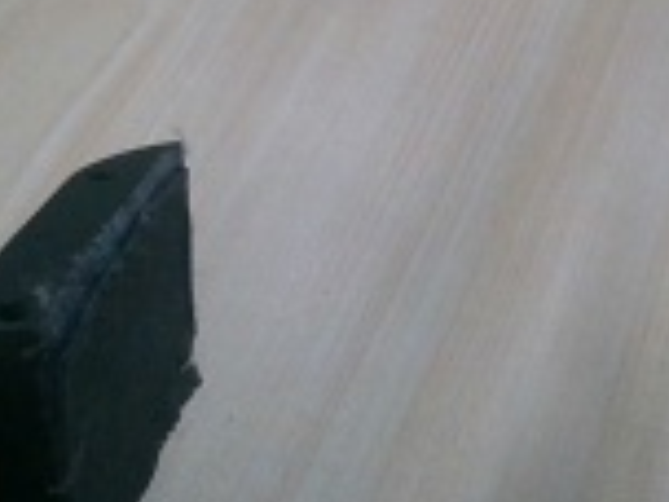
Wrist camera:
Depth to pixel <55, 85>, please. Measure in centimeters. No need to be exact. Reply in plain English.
Depth: 21cm.
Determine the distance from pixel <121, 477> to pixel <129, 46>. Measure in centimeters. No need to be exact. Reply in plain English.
Best guess: 15cm.
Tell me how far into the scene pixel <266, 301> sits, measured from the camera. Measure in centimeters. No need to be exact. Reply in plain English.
Around 18cm.
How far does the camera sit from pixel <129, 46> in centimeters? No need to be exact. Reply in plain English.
Maybe 21cm.
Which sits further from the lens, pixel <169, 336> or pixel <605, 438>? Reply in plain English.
Pixel <605, 438> is further away.
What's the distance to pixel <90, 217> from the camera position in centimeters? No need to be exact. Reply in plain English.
Looks like 9cm.
